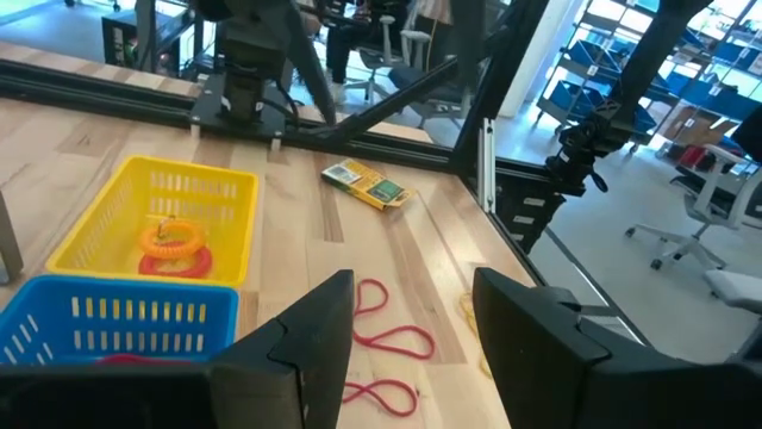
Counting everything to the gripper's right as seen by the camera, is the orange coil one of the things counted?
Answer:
no
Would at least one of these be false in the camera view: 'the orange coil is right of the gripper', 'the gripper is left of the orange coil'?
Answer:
yes
